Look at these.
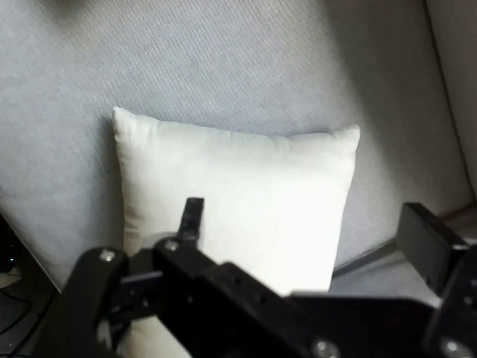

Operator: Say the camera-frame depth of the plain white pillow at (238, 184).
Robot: About 38.0 centimetres.
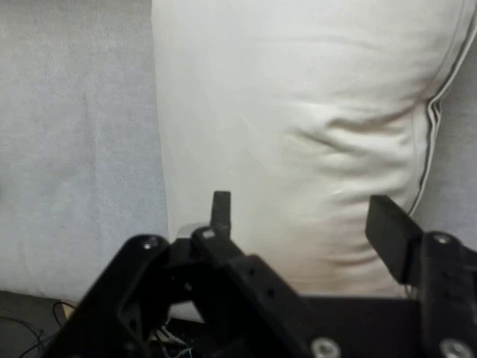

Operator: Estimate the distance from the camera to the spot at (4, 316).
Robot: About 137.7 centimetres.
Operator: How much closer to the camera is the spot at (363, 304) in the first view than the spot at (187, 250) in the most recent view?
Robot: 2.5 centimetres.
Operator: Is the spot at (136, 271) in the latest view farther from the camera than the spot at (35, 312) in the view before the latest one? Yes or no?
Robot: No.
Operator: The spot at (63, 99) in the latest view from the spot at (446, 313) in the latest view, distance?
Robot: About 46.2 centimetres.
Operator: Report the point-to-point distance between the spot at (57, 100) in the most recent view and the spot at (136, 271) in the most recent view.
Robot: About 41.2 centimetres.
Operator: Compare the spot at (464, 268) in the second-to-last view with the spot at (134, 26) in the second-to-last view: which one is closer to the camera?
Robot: The spot at (464, 268) in the second-to-last view.
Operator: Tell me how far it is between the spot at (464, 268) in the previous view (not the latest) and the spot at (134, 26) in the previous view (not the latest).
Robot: About 42.4 centimetres.
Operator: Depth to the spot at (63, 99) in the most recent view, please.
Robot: About 44.1 centimetres.
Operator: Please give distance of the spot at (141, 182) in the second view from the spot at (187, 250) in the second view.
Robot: About 36.5 centimetres.
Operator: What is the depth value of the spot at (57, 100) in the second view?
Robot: About 44.2 centimetres.
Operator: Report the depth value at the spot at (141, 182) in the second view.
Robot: About 46.8 centimetres.
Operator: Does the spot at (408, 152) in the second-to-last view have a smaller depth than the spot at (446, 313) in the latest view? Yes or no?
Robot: No.
